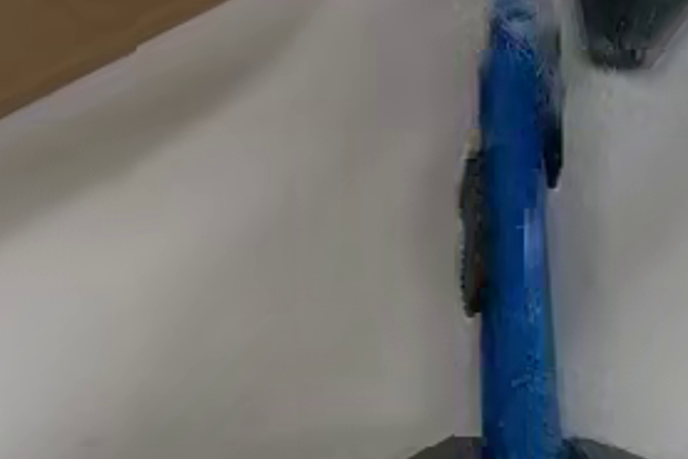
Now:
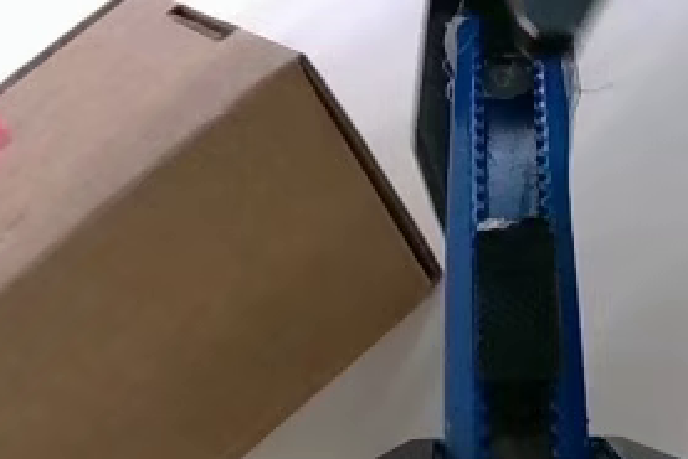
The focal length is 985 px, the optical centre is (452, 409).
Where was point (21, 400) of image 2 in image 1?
out of view
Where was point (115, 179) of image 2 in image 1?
out of view
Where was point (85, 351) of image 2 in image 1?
out of view
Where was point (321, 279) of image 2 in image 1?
out of view
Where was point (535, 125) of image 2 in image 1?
moved
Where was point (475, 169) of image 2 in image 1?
moved
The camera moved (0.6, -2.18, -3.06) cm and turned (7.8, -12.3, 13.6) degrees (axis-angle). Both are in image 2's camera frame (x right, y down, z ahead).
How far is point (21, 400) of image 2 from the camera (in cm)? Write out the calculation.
Same point in image 1: out of view, so can't triangulate
Estimated depth ~ 17.4 cm
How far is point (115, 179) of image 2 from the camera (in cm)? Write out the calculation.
Same point in image 1: out of view, so can't triangulate
Estimated depth ~ 17.4 cm
